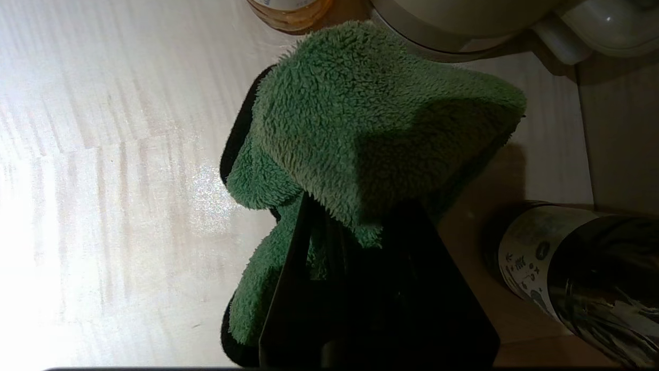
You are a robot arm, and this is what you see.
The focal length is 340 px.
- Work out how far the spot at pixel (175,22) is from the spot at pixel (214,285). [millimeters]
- 204 millimeters
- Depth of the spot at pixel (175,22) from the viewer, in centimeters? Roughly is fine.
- 26 centimeters
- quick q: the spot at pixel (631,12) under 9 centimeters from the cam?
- No
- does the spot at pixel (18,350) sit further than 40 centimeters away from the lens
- No
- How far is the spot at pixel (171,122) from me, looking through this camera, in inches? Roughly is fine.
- 10 inches
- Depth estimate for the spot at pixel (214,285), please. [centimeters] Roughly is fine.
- 26 centimeters
